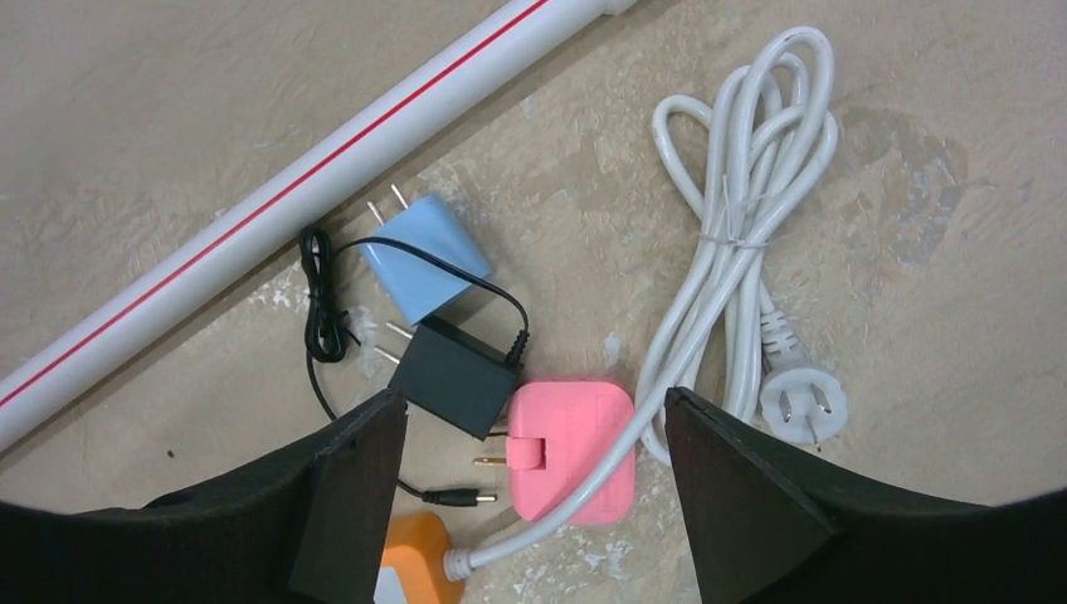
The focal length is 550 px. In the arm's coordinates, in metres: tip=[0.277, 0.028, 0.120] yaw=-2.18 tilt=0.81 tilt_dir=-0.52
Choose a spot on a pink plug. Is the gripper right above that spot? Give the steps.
Pink plug: pixel (568, 415)
Going straight down, the gripper lands at: (559, 364)
Offset right in the image ≈ 0.004 m
Offset up in the image ≈ -0.020 m
Image right, in the arm's axes = (cos(yaw), sin(yaw)) = (cos(-2.18), sin(-2.18)) = (-0.572, -0.820)
Image up, in the arm's axes = (-sin(yaw), cos(yaw)) = (0.820, -0.572)
Move = offset right × image right + offset up × image up = 0.004 × (-0.572, -0.820) + (-0.020) × (0.820, -0.572) = (-0.019, 0.008) m
New position = tip + move = (0.277, 0.028) + (-0.019, 0.008) = (0.258, 0.036) m
Length of the move = √((-0.019)² + 0.008²) = 0.021 m
Lined up (within 0.02 m)? 0.021 ≥ 0.02, so no
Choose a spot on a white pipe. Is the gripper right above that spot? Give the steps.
White pipe: pixel (524, 30)
Going straight down, the gripper lands at: (559, 364)
Offset right in the image ≈ -0.013 m
Offset up in the image ≈ 0.139 m
Image right, in the arm's axes = (cos(yaw), sin(yaw)) = (cos(-2.18), sin(-2.18)) = (-0.572, -0.820)
Image up, in the arm's axes = (-sin(yaw), cos(yaw)) = (0.820, -0.572)
Move = offset right × image right + offset up × image up = -0.013 × (-0.572, -0.820) + 0.139 × (0.820, -0.572) = (0.121, -0.069) m
New position = tip + move = (0.277, 0.028) + (0.121, -0.069) = (0.398, -0.041) m
Length of the move = √(0.121² + (-0.069)²) = 0.139 m
Lined up (within 0.02 m)? 0.139 ≥ 0.02, so no
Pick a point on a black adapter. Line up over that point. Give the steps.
Black adapter: pixel (457, 376)
Going straight down, the gripper lands at: (559, 364)
Offset right in the image ≈ -0.042 m
Offset up in the image ≈ -0.003 m
Image right, in the arm's axes = (cos(yaw), sin(yaw)) = (cos(-2.18), sin(-2.18)) = (-0.572, -0.820)
Image up, in the arm's axes = (-sin(yaw), cos(yaw)) = (0.820, -0.572)
Move = offset right × image right + offset up × image up = -0.042 × (-0.572, -0.820) + (-0.003) × (0.820, -0.572) = (0.022, 0.036) m
New position = tip + move = (0.277, 0.028) + (0.022, 0.036) = (0.299, 0.064) m
Length of the move = √(0.022² + 0.036²) = 0.042 m
Lined up already (within 0.02 m)? 0.042 ≥ 0.02, so no
